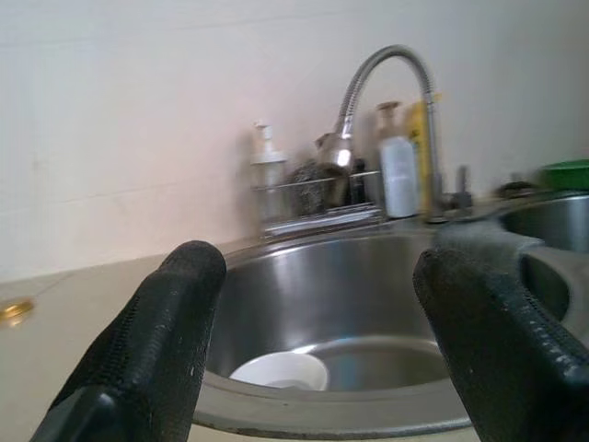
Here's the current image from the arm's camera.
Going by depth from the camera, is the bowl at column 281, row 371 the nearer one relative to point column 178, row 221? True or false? true
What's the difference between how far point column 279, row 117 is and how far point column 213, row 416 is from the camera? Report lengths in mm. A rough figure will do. 435mm
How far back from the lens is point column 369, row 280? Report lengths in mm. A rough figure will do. 583mm
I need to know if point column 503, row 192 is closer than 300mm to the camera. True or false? false
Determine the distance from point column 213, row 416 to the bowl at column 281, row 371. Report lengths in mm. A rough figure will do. 296mm
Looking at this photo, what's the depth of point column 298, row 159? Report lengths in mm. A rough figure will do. 659mm
